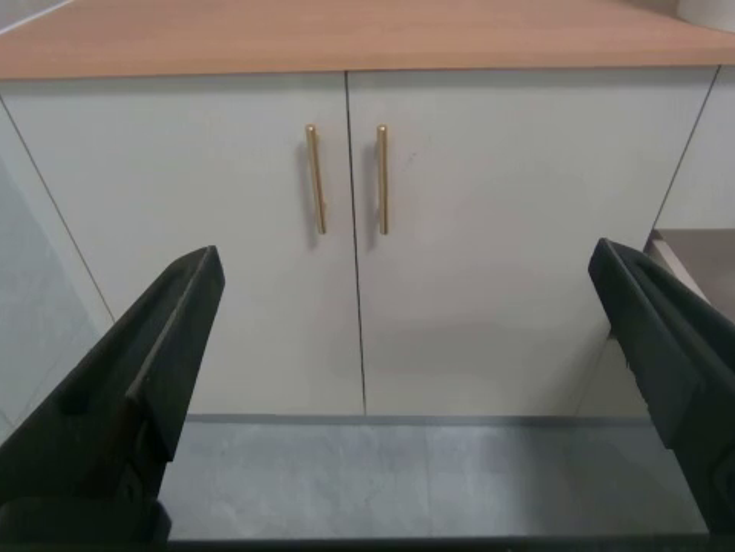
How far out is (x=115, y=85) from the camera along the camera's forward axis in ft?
1.792

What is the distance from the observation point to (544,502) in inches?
37.18

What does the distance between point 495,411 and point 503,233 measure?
442 millimetres

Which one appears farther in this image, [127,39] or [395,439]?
[395,439]

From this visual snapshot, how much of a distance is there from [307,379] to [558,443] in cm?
56.0

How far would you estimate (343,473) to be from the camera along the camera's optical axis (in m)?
1.005

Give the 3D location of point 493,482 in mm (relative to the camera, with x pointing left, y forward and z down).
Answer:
(-253, 980, 414)

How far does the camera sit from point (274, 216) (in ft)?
2.177

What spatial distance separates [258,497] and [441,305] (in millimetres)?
545

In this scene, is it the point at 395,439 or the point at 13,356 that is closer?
the point at 13,356

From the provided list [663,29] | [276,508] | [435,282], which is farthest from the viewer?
[276,508]

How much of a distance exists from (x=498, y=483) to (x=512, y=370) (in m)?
0.264

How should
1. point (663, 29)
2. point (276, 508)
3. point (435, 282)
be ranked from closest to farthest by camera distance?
1. point (663, 29)
2. point (435, 282)
3. point (276, 508)

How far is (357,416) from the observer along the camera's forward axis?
1.071 metres

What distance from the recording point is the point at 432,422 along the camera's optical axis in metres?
1.078

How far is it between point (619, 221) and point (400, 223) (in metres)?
0.299

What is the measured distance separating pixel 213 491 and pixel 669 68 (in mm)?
1010

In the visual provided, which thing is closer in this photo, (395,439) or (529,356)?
(529,356)

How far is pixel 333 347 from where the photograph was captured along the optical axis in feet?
2.769

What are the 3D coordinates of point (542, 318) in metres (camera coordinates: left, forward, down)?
(-0.281, 0.791, 0.068)

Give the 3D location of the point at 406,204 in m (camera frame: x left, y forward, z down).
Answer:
(-0.050, 0.651, -0.093)

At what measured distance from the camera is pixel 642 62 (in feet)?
1.715

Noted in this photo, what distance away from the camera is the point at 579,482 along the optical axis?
3.185 feet
